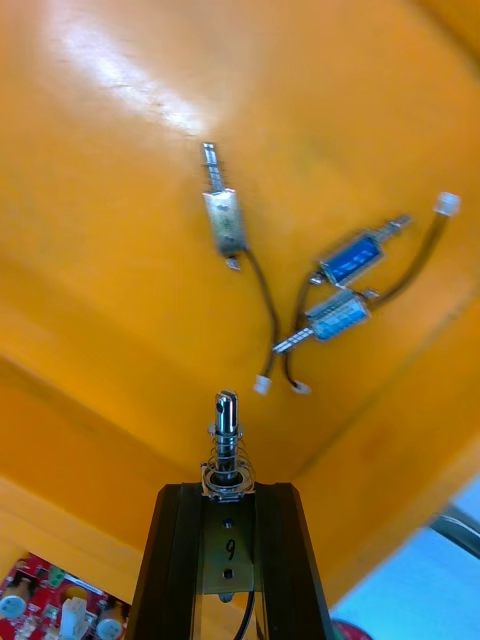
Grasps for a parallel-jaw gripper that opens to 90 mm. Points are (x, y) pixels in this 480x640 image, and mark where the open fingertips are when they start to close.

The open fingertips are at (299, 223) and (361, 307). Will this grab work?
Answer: No

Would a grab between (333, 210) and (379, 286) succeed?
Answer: Yes

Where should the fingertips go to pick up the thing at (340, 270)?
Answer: [[339, 219], [374, 279]]

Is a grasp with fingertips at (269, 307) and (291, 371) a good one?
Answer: Yes

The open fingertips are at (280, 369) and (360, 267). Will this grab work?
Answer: No

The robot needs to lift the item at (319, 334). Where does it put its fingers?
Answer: [[309, 292], [345, 338]]

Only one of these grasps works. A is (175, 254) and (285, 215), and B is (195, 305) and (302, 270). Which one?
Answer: A

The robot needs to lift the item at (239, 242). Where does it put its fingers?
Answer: [[190, 222], [259, 206]]

